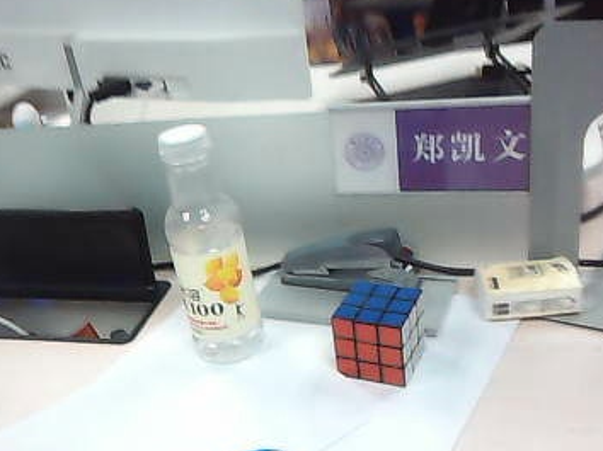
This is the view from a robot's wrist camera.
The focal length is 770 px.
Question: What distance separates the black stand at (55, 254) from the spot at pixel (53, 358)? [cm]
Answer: 14.7 centimeters

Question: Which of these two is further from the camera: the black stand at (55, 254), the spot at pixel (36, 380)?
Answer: The black stand at (55, 254)

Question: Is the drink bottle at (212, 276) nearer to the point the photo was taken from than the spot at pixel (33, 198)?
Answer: Yes

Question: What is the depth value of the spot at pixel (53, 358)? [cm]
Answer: 71.3 centimeters

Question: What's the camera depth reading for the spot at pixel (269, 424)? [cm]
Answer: 58.7 centimeters

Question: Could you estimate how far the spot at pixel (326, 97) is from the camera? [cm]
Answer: 105.2 centimeters

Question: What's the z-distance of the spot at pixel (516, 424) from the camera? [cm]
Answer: 55.9 centimeters

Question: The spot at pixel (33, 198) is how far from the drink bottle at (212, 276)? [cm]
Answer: 32.2 centimeters

